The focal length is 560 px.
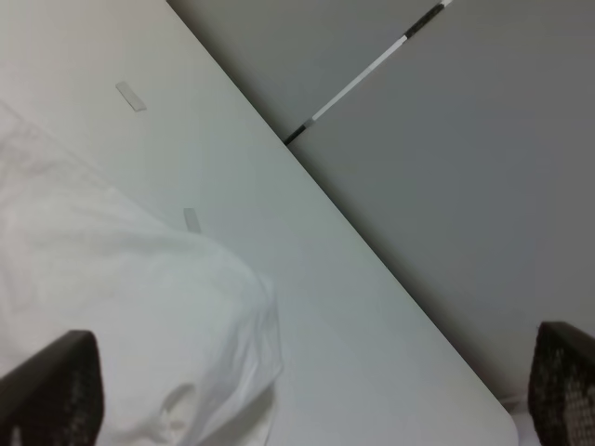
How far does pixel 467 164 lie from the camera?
536mm

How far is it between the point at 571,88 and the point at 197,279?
0.343m

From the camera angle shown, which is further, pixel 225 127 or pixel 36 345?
pixel 225 127

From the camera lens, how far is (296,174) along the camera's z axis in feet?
2.041

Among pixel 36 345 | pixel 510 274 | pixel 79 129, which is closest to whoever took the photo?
pixel 36 345

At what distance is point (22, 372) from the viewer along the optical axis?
9.4 cm

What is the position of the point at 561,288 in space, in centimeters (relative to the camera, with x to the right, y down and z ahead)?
(25.6, 6.3, 55.8)

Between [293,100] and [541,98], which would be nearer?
[541,98]

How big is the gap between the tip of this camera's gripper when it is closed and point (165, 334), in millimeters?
363

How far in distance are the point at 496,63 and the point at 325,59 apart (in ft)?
0.535

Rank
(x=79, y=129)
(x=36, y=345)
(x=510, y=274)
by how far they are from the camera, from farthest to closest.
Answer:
(x=510, y=274) > (x=79, y=129) > (x=36, y=345)

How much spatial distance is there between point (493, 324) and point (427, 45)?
1.056 feet

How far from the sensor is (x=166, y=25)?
58.7cm

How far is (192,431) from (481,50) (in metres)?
0.383

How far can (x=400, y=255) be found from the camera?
65.2 centimetres

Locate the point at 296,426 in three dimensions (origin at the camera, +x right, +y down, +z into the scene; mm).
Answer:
(-3, 179, 504)

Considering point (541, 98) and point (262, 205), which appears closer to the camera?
point (541, 98)

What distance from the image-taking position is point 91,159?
0.480 m

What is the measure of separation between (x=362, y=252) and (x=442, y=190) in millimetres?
121

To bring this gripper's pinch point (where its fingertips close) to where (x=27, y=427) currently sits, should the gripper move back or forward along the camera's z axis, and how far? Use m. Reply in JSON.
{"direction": "back", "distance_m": 0.030}

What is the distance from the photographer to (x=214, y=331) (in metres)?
0.488

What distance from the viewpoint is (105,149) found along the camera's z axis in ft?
1.611

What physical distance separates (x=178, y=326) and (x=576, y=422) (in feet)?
1.294

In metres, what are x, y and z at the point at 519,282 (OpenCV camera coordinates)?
(0.224, 0.060, 0.582)

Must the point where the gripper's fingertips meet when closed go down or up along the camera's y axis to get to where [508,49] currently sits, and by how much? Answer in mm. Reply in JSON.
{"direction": "up", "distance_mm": 169}

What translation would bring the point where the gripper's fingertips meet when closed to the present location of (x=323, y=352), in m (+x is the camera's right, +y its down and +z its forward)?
(0.020, 0.096, 0.433)

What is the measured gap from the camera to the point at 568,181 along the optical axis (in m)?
0.491
